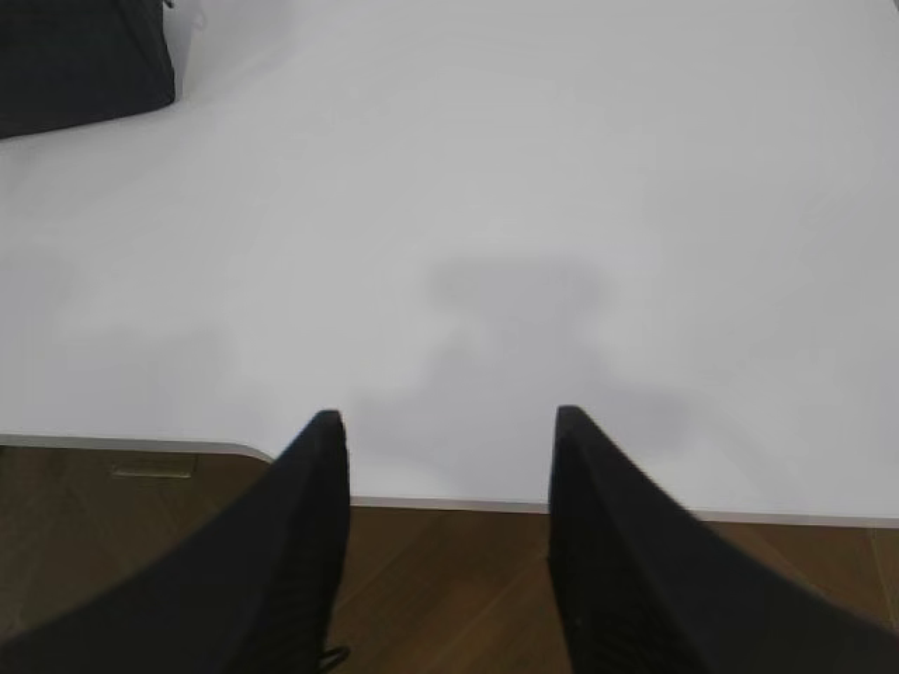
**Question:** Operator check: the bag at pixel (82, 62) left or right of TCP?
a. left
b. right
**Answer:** a.

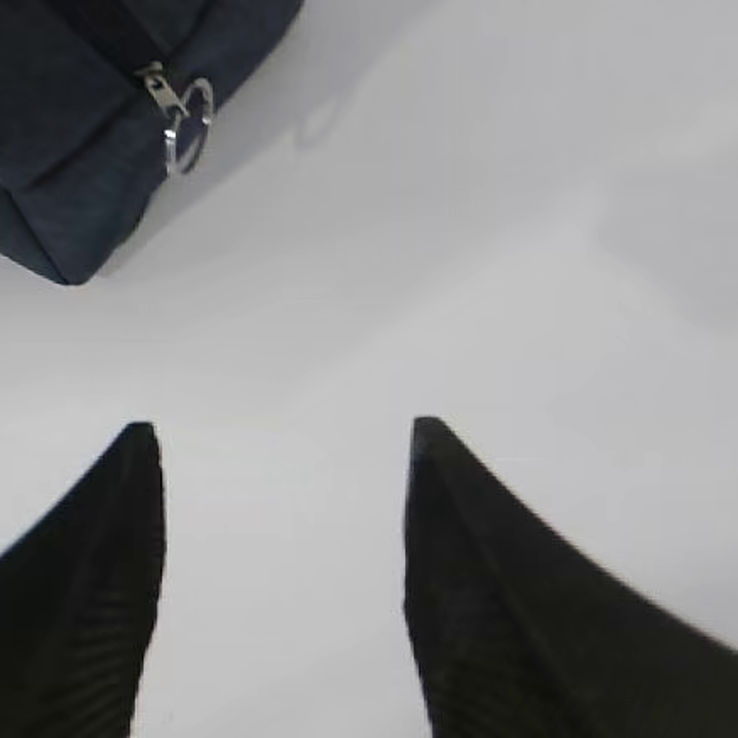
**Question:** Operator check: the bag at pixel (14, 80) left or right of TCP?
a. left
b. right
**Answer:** a.

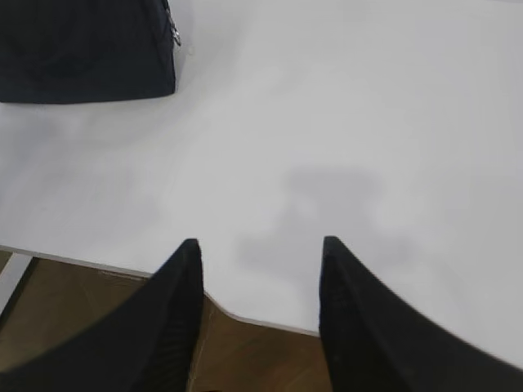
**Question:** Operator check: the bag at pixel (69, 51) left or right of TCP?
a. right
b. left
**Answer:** b.

